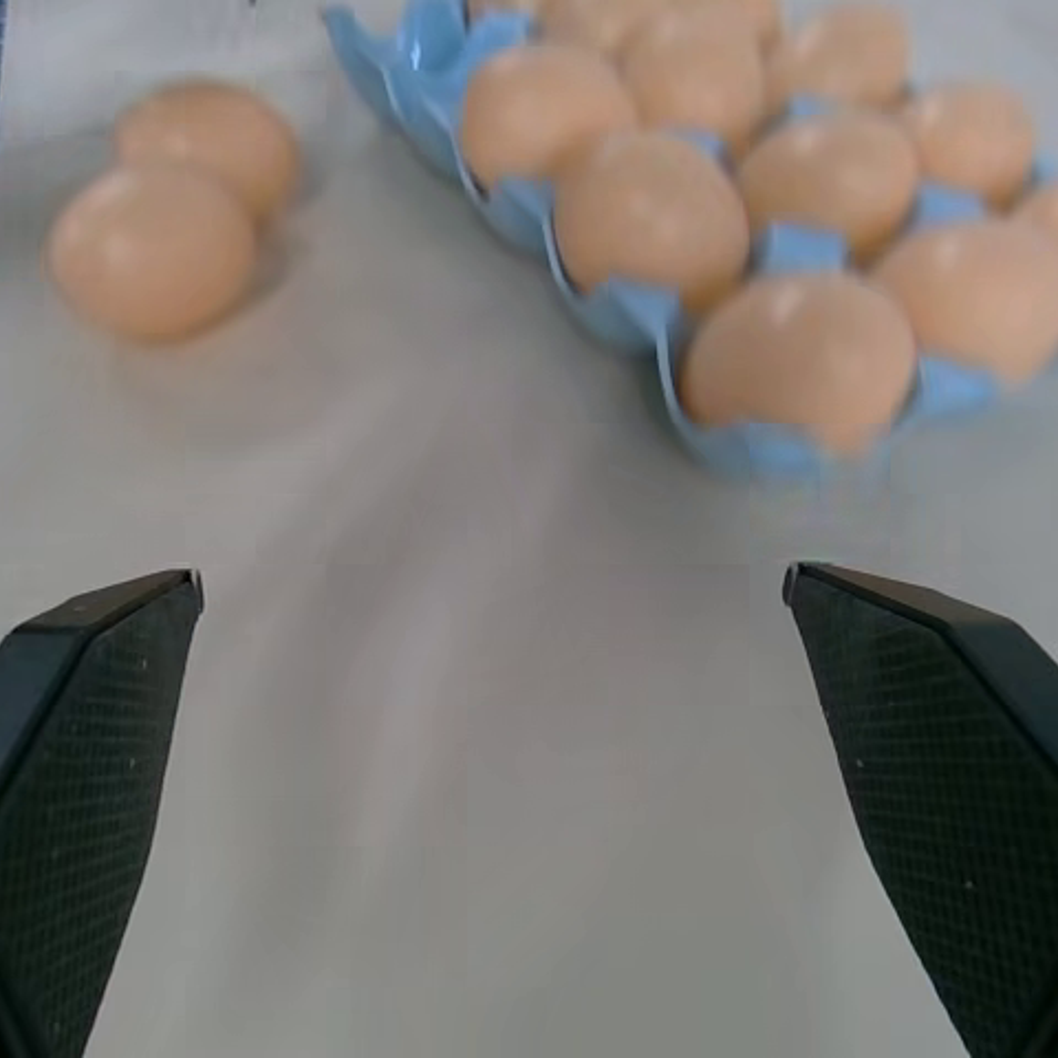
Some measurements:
the egg at (150, 252) depth estimate:
19.6 centimeters
the egg at (150, 252) width, estimated:
4.6 centimeters
